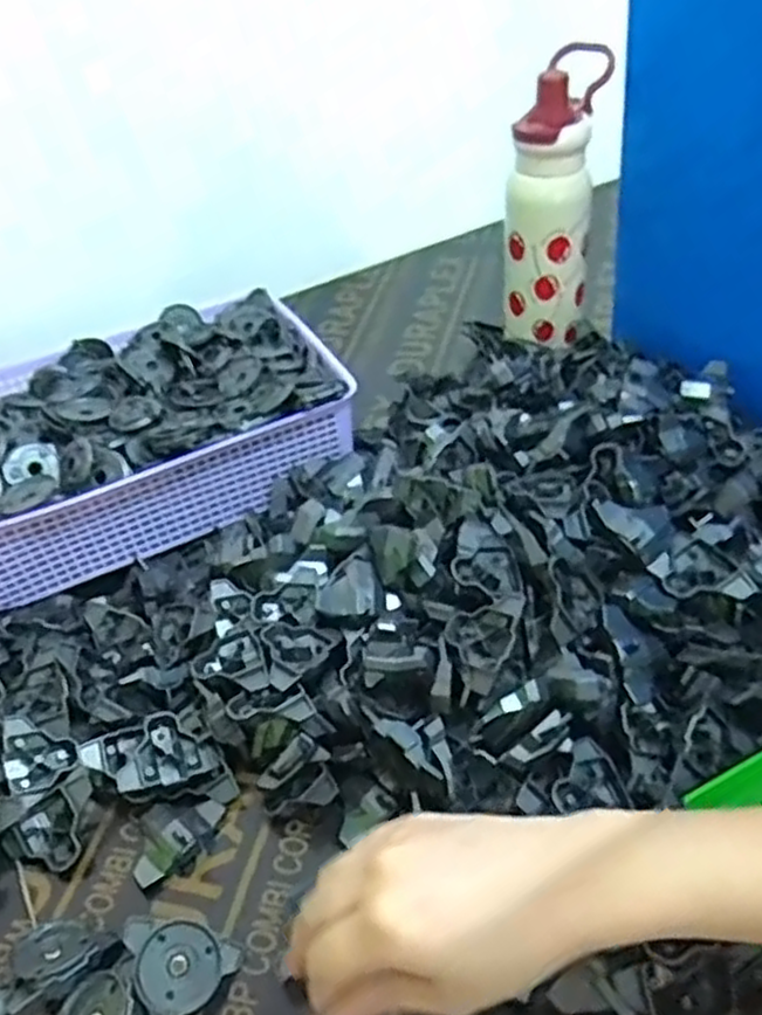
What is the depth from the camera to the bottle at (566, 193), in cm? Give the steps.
Edges: (570, 43), (532, 342)
Physical size across the view ≈ 27.1 cm
Size in pixels = sqrt((570 - 532)^2 + (342 - 43)^2) = 301 px
Focal length ≈ 840 px
Distance from the camera = focal length * physical size / size in pixels = 840 * 27.1 / 301 = 75.6 cm
